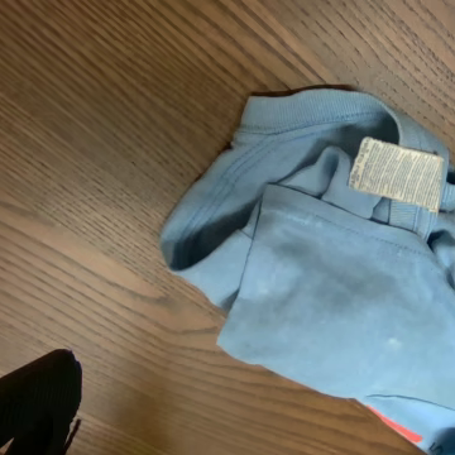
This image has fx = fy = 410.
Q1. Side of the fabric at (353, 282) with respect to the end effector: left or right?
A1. right

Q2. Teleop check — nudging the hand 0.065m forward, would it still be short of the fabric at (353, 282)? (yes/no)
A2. yes

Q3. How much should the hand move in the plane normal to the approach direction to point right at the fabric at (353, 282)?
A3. right: 0.042m, down: 0.051m

